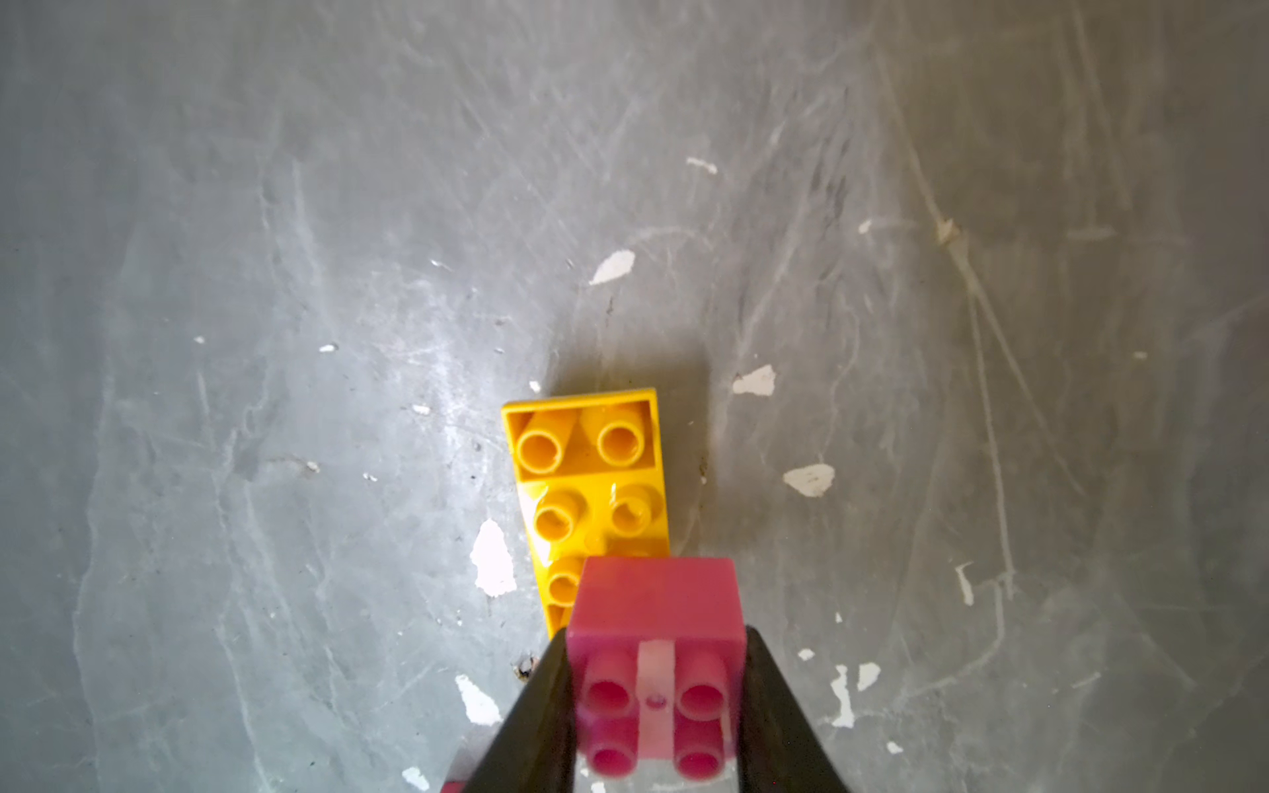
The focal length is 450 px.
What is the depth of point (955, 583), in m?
0.131
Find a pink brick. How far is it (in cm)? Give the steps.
Location: (658, 623)
Opposite edges: (572, 666), (743, 669)
Apparent size = sqrt((743 - 572)^2 + (669 - 666)^2) = 171 px
Actual size: about 3.0 cm
Depth = focal length * actual size / apparent size = 450 * 3.0 / 171 = 7.9 cm
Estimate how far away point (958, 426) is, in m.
0.118
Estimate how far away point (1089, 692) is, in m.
0.143
